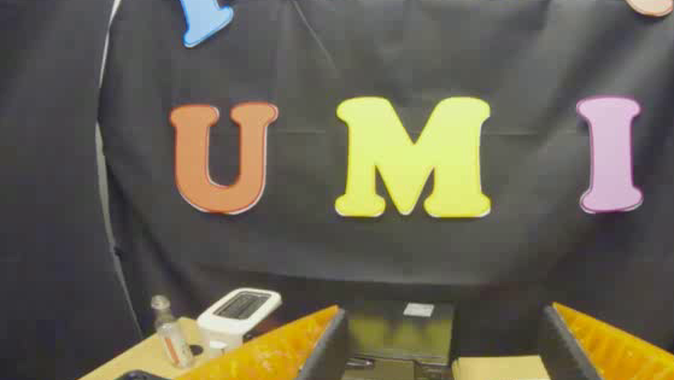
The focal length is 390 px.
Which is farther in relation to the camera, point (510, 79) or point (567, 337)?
point (510, 79)

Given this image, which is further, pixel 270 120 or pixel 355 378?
pixel 270 120

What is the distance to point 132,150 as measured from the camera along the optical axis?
40.50 inches

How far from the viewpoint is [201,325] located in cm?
67.7

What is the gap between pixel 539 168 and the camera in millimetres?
756

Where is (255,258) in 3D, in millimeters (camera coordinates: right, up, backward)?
(-214, -196, -955)

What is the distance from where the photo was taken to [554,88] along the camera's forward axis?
2.394ft

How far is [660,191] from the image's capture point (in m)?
0.65

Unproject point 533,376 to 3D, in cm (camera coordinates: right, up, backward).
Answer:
(36.1, -45.4, -63.2)

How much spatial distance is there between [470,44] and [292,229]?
649 mm

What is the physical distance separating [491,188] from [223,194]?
65.3cm

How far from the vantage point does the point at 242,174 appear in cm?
95.8

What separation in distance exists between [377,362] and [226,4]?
40.57 inches

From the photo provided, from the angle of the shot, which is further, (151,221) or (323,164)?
(151,221)

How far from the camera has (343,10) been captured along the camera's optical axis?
2.826 feet

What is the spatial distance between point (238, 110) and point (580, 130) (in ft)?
2.70

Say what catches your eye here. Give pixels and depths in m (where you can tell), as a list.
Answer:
- black toaster oven (397,366): 0.500 m
- small clear bottle (171,334)

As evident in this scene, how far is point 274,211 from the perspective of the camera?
941 millimetres
